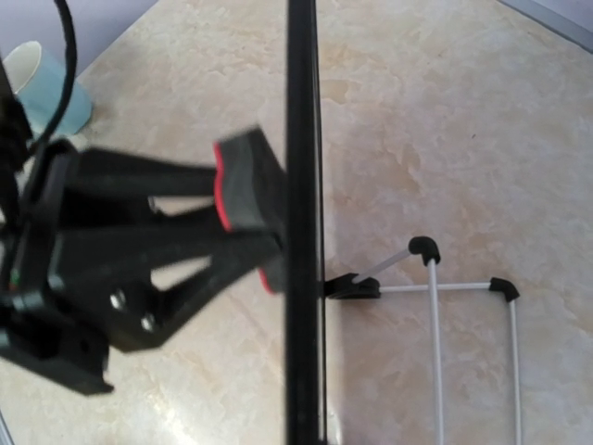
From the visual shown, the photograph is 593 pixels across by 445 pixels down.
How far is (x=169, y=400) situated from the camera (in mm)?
409

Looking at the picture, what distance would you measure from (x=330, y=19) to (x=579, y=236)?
347 mm

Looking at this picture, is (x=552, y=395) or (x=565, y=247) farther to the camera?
(x=565, y=247)

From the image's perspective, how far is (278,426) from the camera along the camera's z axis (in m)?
0.372

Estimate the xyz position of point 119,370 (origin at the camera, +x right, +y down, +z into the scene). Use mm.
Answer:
(-169, 145, 436)

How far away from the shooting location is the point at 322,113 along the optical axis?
0.465 meters

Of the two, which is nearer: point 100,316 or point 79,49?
point 100,316

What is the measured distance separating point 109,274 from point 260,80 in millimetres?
394

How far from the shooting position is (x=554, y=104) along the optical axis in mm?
391

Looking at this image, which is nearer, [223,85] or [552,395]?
[552,395]

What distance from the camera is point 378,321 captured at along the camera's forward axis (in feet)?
1.236

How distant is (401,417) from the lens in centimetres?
34.4

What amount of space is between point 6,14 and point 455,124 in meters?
0.587

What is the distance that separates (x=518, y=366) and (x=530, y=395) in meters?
0.023

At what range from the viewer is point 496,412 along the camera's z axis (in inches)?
12.72

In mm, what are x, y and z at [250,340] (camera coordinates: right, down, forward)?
(-36, 103, 406)

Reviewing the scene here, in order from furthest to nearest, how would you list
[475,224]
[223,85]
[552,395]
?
[223,85] > [475,224] > [552,395]

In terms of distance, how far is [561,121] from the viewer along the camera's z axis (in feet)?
1.256

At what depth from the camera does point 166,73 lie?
561 millimetres

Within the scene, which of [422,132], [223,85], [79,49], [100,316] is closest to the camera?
[100,316]

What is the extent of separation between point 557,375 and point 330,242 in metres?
0.215

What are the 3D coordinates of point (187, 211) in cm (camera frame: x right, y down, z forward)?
(-4.7, -0.5, 20.9)

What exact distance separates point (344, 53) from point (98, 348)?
40.4 cm
